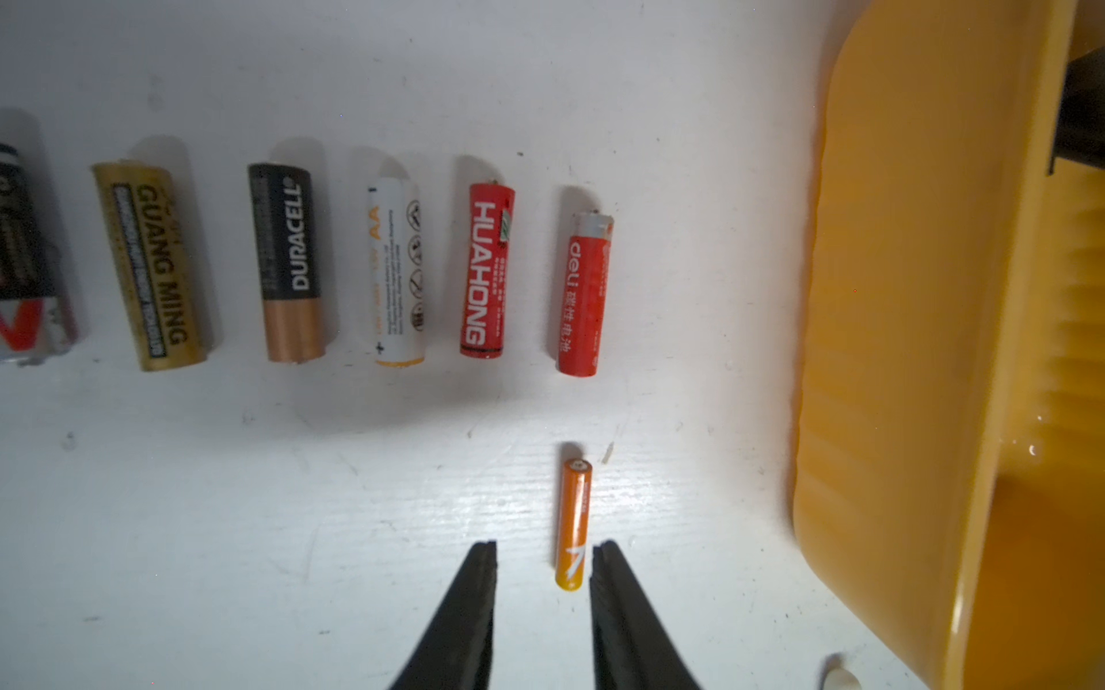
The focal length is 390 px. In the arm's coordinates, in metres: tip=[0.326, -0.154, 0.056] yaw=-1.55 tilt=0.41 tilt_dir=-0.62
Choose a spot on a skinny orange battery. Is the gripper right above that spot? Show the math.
Skinny orange battery: at (572, 526)
Going straight down, the gripper lands at: (518, 474)
Error right in the picture ≈ 0.018 m
Error up in the picture ≈ -0.015 m
Picture right, in the arm's axes = (cos(yaw), sin(yaw)) = (cos(-1.55), sin(-1.55)) = (0.021, -1.000)
Picture up, in the arm's axes = (-sin(yaw), cos(yaw)) = (1.000, 0.021)
Move = error right * picture right + error up * picture up = 0.018 * (0.021, -1.000) + (-0.015) * (1.000, 0.021) = (-0.015, -0.018) m
Goal = tip + move = (0.326, -0.154) + (-0.015, -0.018) = (0.311, -0.172) m
Distance to move = sqrt((-0.015)^2 + (-0.018)^2) = 0.023 m
Lined up (within 0.02 m)? 0.023 >= 0.02, so no
